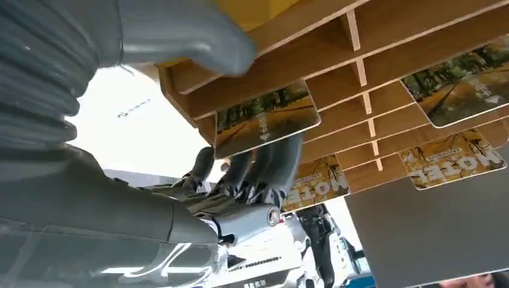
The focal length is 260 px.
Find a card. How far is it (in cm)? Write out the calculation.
Location: (271, 117)
Edges: (215, 138), (313, 101)
Span in pixels = √((313 - 215)² + (138 - 101)²) = 105 px
Real span ≈ 5.4 cm
Distance = focal length × real span / span in pixels = 260 × 5.4 / 105 = 13.4 cm
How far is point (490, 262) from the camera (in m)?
0.245
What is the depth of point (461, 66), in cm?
13.8
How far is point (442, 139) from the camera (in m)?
0.196
